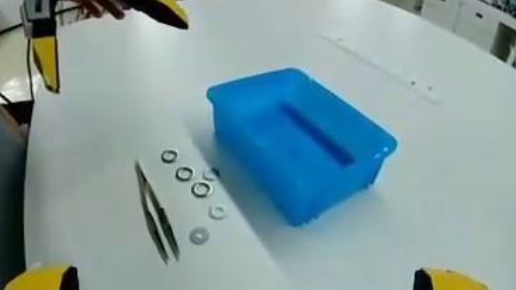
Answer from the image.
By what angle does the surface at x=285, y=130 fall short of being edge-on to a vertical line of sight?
Approx. 89°
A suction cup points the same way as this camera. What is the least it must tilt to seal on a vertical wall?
Approx. 41°
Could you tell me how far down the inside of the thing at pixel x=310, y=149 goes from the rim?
Approx. 2.0 inches
